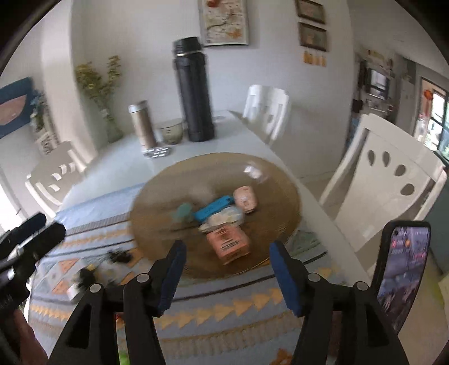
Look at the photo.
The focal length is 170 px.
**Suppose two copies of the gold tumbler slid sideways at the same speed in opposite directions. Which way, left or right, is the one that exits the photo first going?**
Left

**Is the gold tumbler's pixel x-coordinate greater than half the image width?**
No

